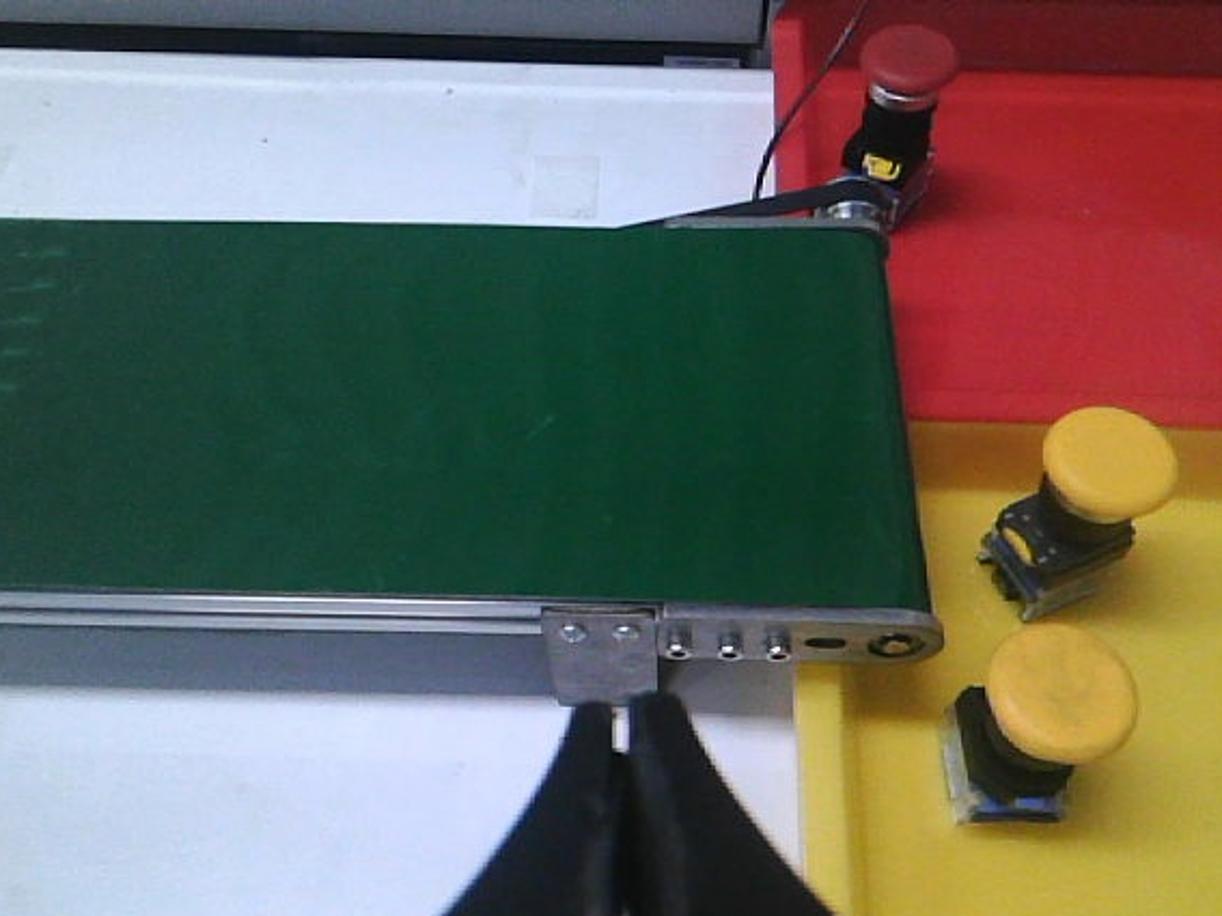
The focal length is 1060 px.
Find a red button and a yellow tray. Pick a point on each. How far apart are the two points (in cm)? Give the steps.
Red button: pixel (910, 59), depth ≈ 41.3 cm
Yellow tray: pixel (1158, 914), depth ≈ 31.7 cm
Difference across the image ≈ 29.6 cm
Depth difference = 41.3 - 31.7 = 9.6 cm
Straight-line distance = sqrt(difference across the image^2 + depth difference^2) = sqrt(29.6^2 + 9.6^2) = 31.1 cm
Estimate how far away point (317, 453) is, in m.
0.328
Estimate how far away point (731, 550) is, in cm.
30.8
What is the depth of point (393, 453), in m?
0.328
